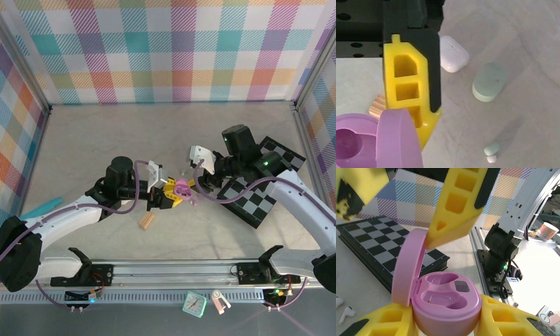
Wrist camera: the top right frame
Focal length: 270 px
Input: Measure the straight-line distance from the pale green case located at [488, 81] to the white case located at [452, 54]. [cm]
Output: 6.9cm
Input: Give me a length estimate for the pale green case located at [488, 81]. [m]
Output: 0.060m
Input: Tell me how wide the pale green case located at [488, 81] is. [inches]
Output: 1.6in
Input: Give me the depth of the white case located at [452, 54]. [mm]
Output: 396mm
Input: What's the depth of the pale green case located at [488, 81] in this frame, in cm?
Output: 37.5cm
